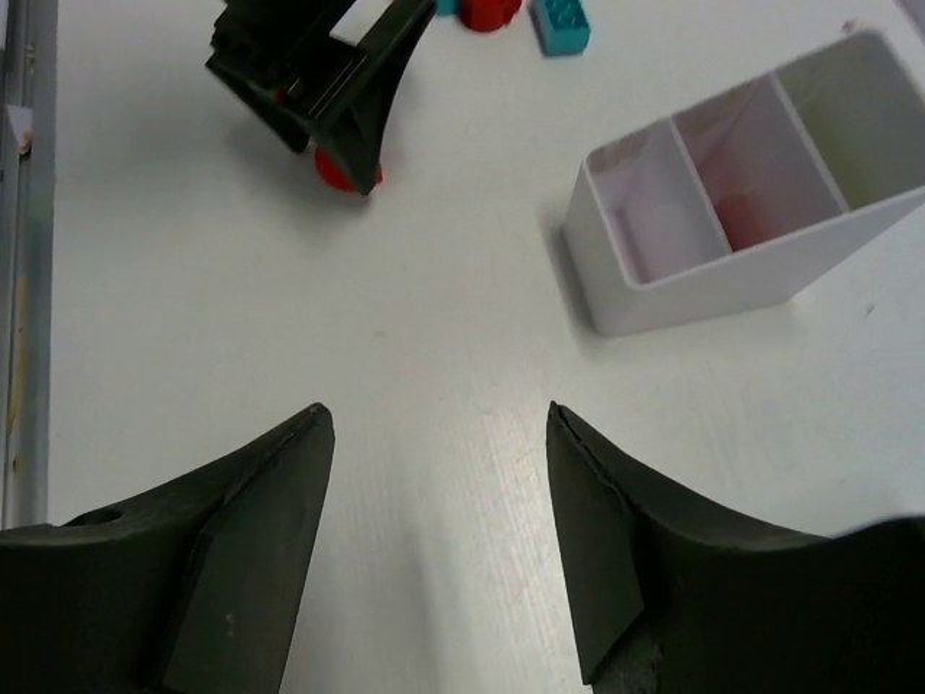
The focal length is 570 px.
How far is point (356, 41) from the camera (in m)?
0.452
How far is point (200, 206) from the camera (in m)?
0.392
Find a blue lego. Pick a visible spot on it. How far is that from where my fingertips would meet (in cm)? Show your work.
Where the fingertips would meet: pixel (438, 418), depth ≈ 14.9 cm
Blue lego: pixel (564, 28), depth ≈ 43.9 cm
Forward = object depth - fingertip depth = 43.9 - 14.9 = 29.0 cm
Right of the fingertips ≈ 8.6 cm
Down from the fingertips ≈ -27.3 cm
Total distance = sqrt(forward^2 + right^2 + down^2) = sqrt(29.0^2 + 8.6^2 + (-27.3)^2) = 40.7 cm
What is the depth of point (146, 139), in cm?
41.1
